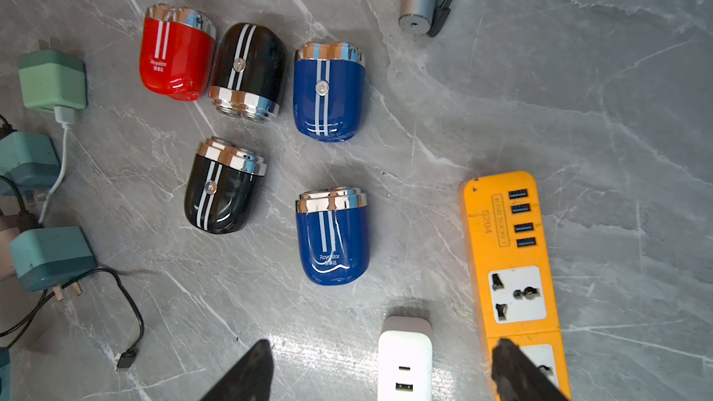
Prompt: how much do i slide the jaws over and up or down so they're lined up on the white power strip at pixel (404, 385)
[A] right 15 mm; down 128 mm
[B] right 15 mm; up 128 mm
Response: A

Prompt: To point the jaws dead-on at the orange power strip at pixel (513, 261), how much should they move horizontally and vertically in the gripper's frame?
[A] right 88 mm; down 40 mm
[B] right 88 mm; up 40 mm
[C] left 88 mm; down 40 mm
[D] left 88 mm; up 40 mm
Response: A

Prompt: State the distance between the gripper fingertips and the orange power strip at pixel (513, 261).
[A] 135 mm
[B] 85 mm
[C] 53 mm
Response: A

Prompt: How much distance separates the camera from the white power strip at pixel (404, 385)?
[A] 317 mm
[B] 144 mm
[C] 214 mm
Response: C

